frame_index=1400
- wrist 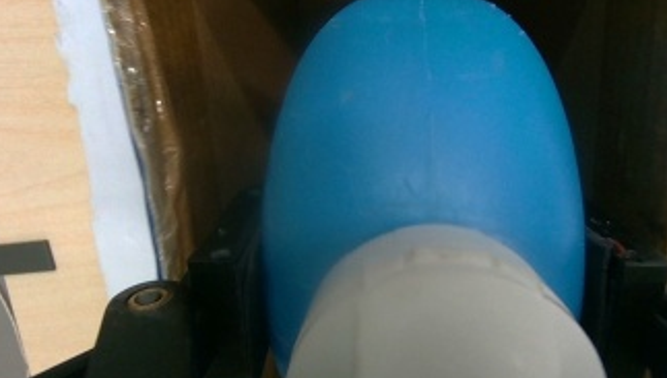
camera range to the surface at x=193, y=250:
77 mm
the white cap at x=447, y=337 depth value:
51 mm
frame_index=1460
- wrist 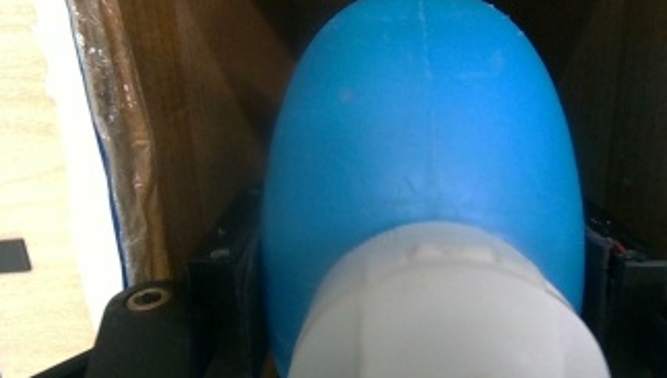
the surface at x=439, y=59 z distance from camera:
70 mm
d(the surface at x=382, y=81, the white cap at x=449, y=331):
39 mm
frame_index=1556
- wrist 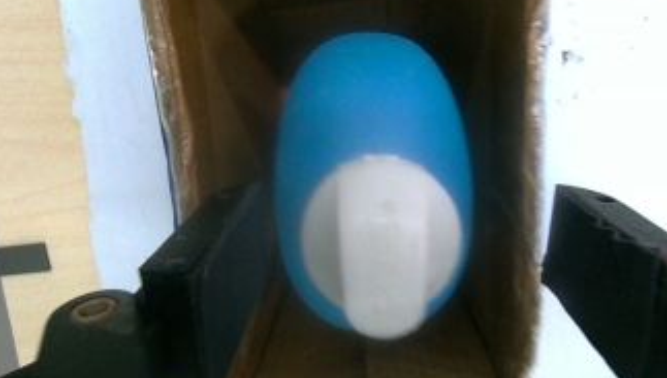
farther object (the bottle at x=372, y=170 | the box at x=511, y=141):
The box
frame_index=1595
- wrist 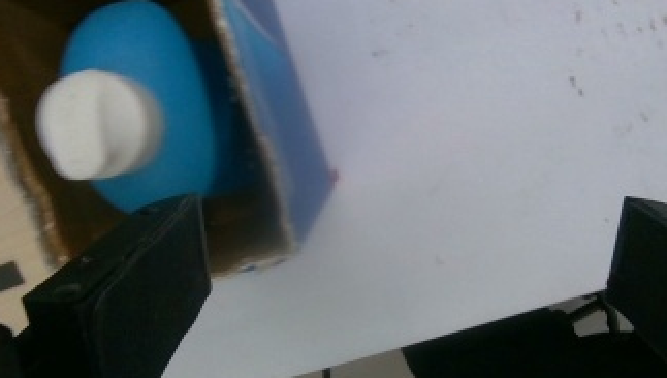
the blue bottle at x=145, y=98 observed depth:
150 mm
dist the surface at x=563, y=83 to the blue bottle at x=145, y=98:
284 mm
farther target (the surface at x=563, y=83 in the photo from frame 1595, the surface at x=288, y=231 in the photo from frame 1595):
The surface at x=563, y=83 in the photo from frame 1595
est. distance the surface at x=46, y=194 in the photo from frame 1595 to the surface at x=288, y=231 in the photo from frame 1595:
98 mm
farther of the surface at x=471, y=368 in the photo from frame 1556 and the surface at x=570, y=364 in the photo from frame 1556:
The surface at x=570, y=364 in the photo from frame 1556
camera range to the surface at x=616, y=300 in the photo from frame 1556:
76 mm
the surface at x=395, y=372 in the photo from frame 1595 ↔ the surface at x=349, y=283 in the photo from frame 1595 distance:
825 mm
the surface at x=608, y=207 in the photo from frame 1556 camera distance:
83 mm
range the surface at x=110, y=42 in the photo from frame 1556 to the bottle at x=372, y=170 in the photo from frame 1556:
273 mm
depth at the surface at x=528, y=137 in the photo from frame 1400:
71 mm
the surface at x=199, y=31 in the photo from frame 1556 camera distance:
140 mm
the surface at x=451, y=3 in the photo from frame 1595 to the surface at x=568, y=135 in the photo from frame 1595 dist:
129 mm
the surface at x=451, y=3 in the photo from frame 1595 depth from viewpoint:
308 mm
